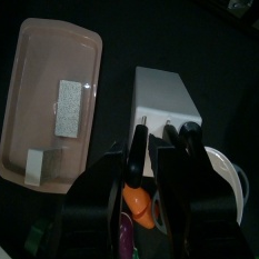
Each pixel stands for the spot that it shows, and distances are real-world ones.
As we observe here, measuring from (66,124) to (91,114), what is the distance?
1.74 inches

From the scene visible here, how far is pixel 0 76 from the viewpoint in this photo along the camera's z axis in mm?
318

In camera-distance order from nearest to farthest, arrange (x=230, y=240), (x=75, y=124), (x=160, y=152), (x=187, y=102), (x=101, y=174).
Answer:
(x=230, y=240)
(x=101, y=174)
(x=160, y=152)
(x=187, y=102)
(x=75, y=124)

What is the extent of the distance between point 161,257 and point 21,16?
422 millimetres

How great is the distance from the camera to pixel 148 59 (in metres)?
0.324

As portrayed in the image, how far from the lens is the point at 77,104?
0.293 meters

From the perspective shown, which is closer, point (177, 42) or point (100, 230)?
point (100, 230)

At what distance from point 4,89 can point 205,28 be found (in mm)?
388

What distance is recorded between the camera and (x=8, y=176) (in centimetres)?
29.8

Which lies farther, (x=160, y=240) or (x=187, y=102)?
(x=160, y=240)

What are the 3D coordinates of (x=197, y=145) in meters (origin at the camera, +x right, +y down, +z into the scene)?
(0.062, 0.011, 0.159)

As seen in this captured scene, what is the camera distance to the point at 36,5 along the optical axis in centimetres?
32.9

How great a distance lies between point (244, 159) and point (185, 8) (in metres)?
0.241

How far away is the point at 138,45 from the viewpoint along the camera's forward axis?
1.069 feet

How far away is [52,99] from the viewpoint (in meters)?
0.313

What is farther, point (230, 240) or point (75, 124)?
point (75, 124)

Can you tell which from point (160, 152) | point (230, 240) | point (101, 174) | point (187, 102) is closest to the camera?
point (230, 240)

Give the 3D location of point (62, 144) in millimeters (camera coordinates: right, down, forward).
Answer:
(-118, 19, 309)

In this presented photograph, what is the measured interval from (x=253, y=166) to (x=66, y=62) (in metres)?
0.371

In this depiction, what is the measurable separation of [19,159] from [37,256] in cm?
12.8

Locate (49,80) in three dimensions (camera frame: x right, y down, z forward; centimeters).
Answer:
(-14.6, -6.7, 31.5)

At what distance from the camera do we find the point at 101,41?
0.313 m

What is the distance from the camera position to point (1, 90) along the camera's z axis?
1.039ft
